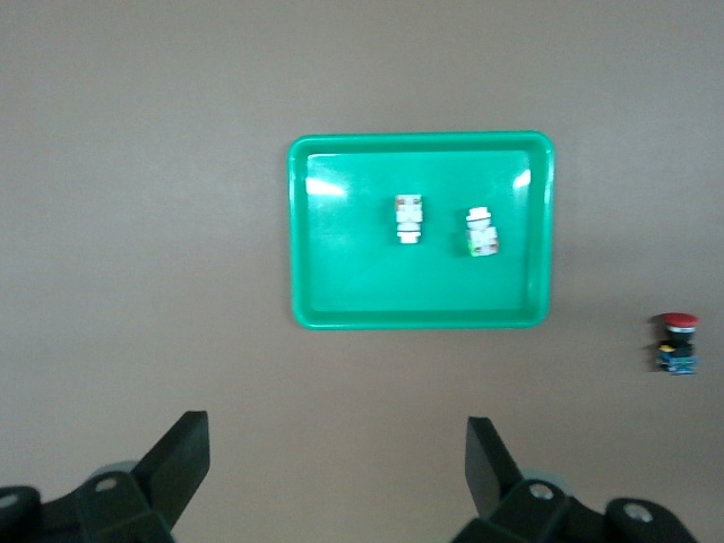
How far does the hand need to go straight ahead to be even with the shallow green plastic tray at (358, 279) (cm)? 44 cm
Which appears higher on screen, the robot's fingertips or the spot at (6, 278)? the spot at (6, 278)
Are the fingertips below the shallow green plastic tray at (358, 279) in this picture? yes
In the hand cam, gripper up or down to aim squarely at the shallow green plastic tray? up
